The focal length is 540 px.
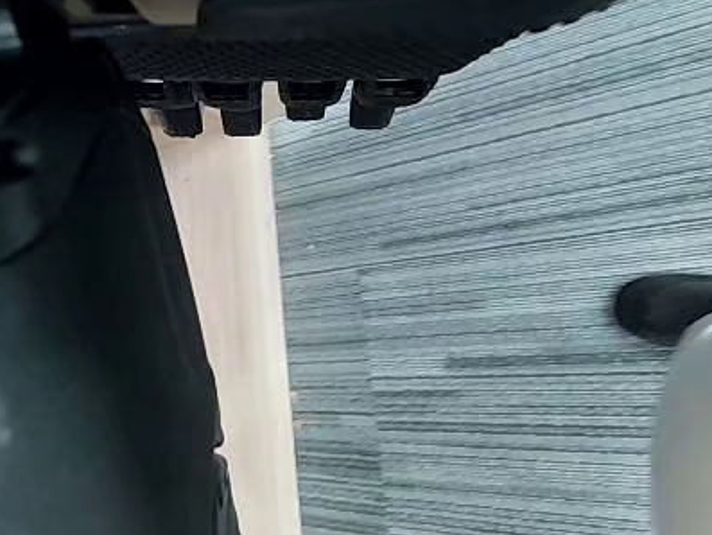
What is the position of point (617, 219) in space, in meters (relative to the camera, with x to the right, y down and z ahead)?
(0.252, -0.048, 0.564)

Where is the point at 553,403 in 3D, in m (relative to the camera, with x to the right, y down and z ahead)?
(0.197, 0.136, 0.586)

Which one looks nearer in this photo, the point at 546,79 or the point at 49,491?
the point at 49,491

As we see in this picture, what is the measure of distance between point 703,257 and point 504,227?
0.570ft

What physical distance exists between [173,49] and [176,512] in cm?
6.1

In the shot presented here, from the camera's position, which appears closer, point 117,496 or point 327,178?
point 117,496

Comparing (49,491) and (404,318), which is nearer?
(49,491)

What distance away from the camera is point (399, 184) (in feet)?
2.171

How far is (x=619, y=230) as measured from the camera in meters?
0.563

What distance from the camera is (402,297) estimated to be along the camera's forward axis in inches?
25.87

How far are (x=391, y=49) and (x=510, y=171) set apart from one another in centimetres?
56.5

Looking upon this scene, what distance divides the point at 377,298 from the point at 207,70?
23.83 inches

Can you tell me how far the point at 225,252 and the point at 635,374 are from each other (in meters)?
0.475

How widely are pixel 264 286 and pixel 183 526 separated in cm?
63.3

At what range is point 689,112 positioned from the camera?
54.2 centimetres

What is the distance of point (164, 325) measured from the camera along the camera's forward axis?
0.068 metres

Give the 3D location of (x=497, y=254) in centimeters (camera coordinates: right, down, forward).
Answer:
(15.1, -1.6, 61.0)

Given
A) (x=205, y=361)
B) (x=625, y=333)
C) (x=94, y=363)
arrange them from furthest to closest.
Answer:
1. (x=625, y=333)
2. (x=205, y=361)
3. (x=94, y=363)

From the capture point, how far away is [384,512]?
66.1 centimetres

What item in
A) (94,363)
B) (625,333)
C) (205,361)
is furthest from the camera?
(625,333)

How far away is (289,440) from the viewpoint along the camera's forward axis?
703 millimetres

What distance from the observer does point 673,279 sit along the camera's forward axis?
0.533 meters

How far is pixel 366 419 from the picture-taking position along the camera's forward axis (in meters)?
0.674
